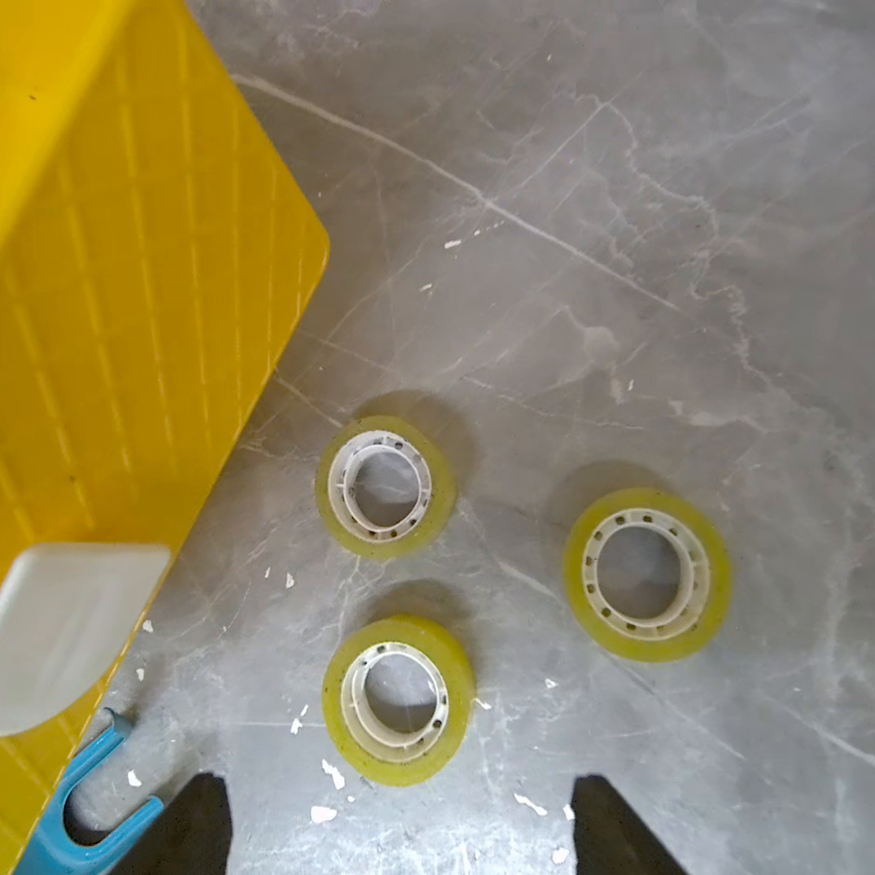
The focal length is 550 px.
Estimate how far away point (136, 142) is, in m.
0.097
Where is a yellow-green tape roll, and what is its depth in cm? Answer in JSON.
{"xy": [396, 758], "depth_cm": 17.6}
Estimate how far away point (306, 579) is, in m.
0.206
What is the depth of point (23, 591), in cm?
10.8
